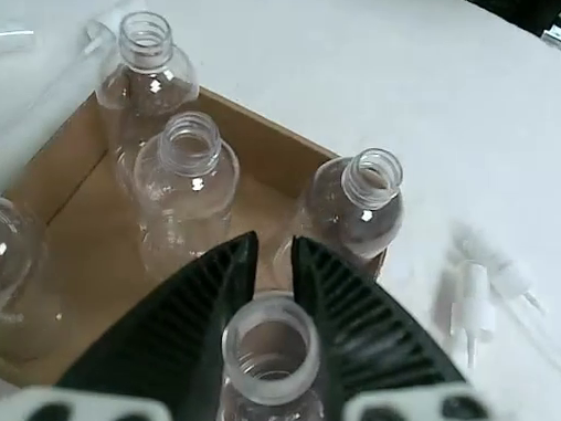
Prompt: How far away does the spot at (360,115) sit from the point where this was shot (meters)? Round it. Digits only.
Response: 0.35

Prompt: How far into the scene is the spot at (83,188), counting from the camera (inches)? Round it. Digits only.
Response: 11

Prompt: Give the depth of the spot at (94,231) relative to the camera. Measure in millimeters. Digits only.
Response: 272

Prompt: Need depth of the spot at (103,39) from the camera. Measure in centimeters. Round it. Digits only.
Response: 34

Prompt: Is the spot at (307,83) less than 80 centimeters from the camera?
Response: yes

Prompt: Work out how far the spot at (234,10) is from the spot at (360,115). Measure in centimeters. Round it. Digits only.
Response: 13

